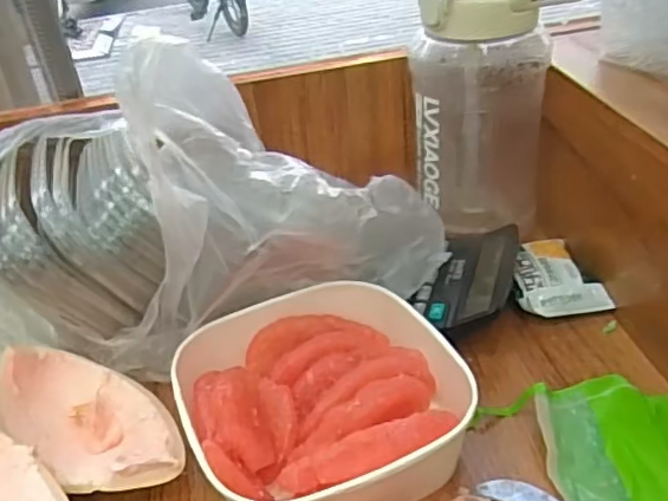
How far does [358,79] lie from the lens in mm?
599

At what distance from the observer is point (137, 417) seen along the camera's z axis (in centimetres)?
43.2

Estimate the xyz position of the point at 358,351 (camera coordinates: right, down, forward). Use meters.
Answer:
(0.016, 0.067, 0.450)

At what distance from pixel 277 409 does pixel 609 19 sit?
15.14 inches

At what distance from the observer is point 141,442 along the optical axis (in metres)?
0.405

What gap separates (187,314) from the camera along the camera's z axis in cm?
45.5

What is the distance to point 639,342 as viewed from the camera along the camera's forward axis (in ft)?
1.619

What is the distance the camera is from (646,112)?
45.4cm

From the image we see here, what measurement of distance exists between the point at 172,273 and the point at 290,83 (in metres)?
0.239

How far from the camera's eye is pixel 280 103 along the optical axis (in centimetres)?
59.3

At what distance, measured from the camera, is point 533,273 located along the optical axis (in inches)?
20.84

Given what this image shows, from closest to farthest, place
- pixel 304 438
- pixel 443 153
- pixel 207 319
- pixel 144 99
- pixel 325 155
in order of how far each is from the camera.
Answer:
pixel 144 99
pixel 304 438
pixel 207 319
pixel 443 153
pixel 325 155

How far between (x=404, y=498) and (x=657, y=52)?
366 mm

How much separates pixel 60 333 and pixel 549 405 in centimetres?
33.4

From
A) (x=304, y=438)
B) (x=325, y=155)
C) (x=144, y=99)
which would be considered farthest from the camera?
(x=325, y=155)

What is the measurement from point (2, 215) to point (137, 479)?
195 millimetres

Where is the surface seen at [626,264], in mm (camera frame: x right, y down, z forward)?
(207, 10, 495)

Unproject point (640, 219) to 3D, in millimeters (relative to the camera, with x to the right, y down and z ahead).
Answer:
(202, -21, 461)

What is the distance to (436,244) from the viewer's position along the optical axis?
1.732 ft

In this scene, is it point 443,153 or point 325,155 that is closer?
point 443,153

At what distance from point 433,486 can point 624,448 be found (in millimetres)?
110

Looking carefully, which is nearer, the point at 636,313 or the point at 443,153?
the point at 636,313

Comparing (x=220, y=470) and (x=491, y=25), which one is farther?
(x=491, y=25)
